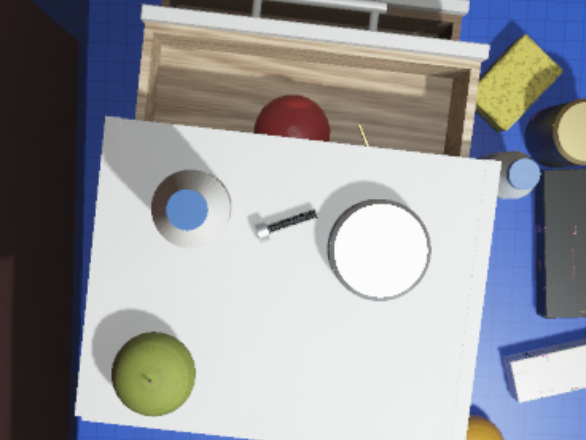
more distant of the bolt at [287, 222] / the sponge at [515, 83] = sponge
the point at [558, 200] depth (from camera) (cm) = 117.6
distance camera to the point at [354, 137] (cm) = 106.3
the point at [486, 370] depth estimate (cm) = 121.8
